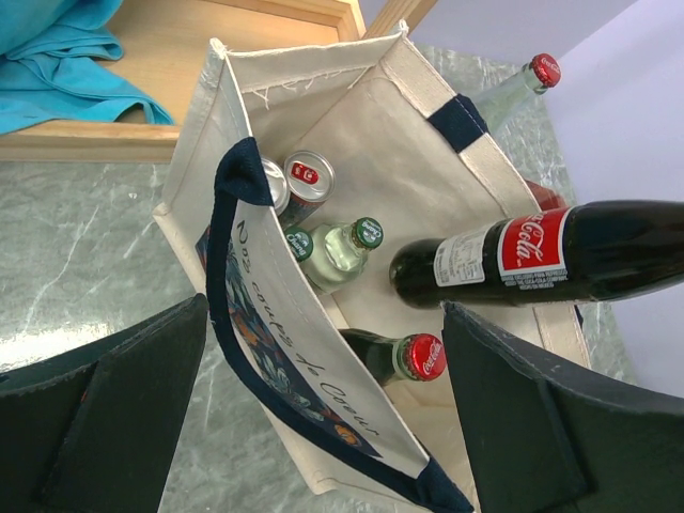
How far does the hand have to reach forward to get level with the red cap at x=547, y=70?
Still 24.3 centimetres.
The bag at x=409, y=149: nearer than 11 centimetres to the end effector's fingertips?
no
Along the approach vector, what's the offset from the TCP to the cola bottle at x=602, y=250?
It's 7.0 centimetres.
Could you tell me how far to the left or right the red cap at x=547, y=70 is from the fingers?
It's 16.6 centimetres right.
